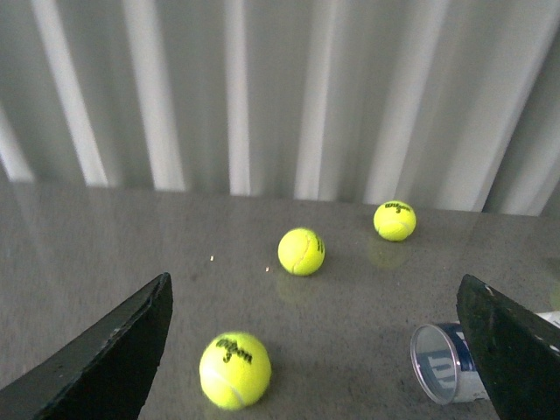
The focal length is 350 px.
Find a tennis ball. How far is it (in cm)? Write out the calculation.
Pixel: (236, 371)
Edge pixels: (199, 371), (270, 371)
Apparent span = 270 - 199 = 71 px
Real span ≈ 6.6 cm
Depth = focal length · real span / apparent span = 350 · 6.6 / 71 = 32.5 cm
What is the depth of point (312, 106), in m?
0.61
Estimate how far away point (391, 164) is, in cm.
66.0
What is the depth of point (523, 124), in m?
0.63
